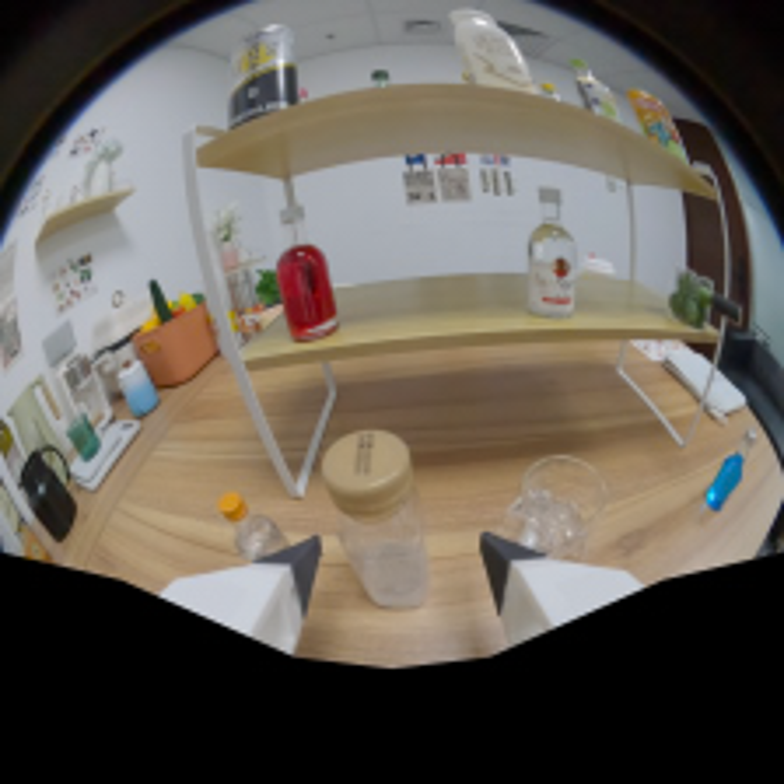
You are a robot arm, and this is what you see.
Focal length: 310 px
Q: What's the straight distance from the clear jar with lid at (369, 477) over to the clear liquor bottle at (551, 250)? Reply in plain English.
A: 18.6 cm or so.
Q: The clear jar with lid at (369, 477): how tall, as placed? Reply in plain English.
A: I'd say 14.7 cm.
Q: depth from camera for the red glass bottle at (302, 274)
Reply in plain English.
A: Roughly 19.1 cm.
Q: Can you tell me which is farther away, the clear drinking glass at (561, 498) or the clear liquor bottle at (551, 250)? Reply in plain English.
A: My answer is the clear drinking glass.
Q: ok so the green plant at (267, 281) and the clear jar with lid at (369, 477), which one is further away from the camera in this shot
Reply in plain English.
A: The green plant lies farther out.
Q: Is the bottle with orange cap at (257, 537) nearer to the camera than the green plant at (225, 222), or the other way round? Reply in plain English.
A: The bottle with orange cap is closer to the camera.
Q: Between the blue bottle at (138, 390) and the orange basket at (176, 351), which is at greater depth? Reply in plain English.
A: That would be the orange basket.
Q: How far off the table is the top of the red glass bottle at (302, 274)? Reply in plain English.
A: Its top is 22.4 cm up.
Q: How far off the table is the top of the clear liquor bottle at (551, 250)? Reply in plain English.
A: Its top is 25.0 cm up.
